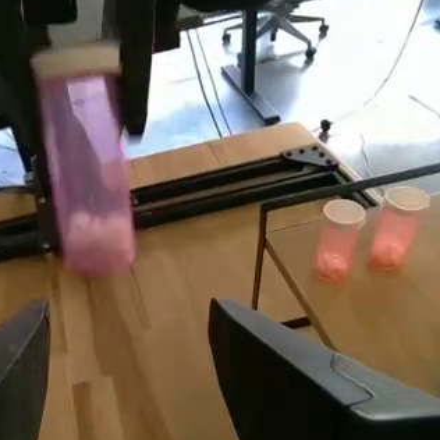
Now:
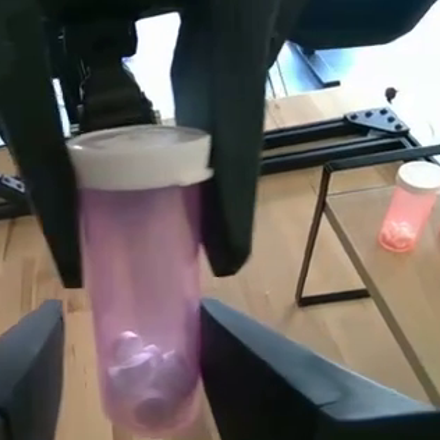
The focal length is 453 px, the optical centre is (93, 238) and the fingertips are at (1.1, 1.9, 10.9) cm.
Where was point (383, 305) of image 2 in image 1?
[322, 331]
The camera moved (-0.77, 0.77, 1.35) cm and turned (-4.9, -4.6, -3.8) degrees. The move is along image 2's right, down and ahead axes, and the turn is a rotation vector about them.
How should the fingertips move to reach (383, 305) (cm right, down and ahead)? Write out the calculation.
Same point in image 1: (322, 331)
Lens distortion: small, but there's too little parallax to triangulate reliably
Depth by eye ≈ 29.3 cm
Right of the camera ≈ 19.0 cm
Down from the camera ≈ 4.4 cm
From the fingertips = (right, down, depth) − fingertips = (19.0, 4.4, 29.3) − (1.1, 1.9, 10.9) = (17.9, 2.5, 18.4) cm
Between the fingers? no
